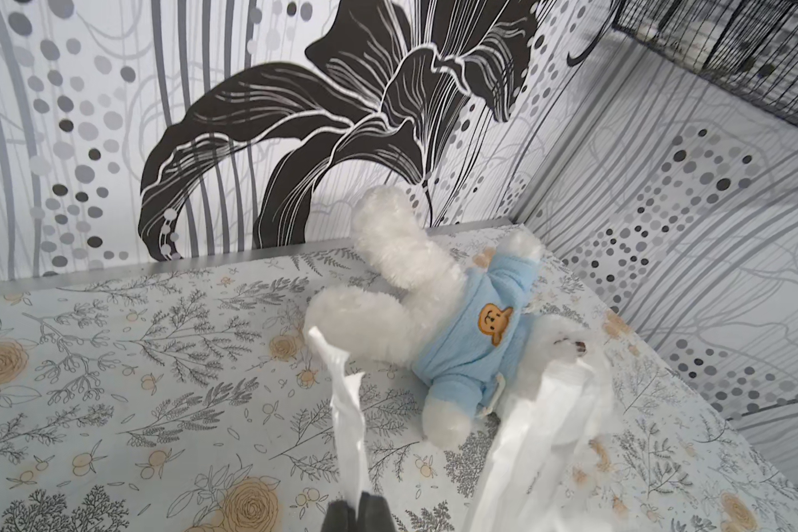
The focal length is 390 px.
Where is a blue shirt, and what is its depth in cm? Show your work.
Position in the image: (476, 349)
Edge pixels: (446, 400), (527, 260)
Apparent size = √((527 − 446)² + (400 − 260)²) = 162 px
Actual size ≈ 15.9 cm
Depth = focal length × actual size ÷ apparent size = 390 × 15.9 ÷ 162 = 38.3 cm
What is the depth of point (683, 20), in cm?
51.9
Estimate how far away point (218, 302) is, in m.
0.395
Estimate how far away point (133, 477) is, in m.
0.273
